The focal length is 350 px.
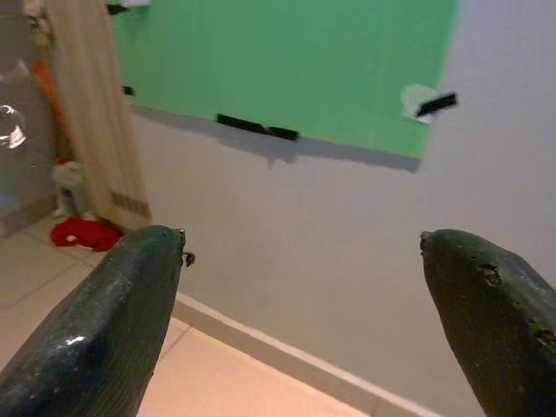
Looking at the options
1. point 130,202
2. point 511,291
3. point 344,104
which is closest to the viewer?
point 511,291

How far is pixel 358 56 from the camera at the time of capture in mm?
477

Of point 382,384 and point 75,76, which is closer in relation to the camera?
point 382,384

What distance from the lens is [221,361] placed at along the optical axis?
0.906 metres

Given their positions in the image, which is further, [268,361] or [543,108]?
[268,361]

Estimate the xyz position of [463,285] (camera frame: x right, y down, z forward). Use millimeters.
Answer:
(42, 18, 79)

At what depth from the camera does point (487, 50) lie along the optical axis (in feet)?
1.362

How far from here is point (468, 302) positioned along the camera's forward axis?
77 mm

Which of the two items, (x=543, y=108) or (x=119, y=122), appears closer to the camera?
(x=543, y=108)

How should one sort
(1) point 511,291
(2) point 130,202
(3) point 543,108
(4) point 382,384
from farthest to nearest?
(2) point 130,202 > (4) point 382,384 > (3) point 543,108 > (1) point 511,291

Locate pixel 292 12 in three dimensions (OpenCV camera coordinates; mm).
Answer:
(23, -270, 492)

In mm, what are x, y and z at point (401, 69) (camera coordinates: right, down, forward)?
(166, -178, 460)

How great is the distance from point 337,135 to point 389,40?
149 millimetres

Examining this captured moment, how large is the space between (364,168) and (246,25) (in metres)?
0.285

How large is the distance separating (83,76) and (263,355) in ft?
2.971

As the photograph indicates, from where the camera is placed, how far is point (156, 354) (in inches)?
3.14

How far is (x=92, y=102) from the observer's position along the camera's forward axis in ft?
3.303

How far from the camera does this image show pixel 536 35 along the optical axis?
391mm

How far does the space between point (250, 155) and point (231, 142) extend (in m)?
0.045

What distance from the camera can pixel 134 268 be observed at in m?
0.070

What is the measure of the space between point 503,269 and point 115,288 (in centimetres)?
7.6

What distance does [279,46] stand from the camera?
1.713 feet

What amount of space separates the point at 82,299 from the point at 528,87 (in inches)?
20.08
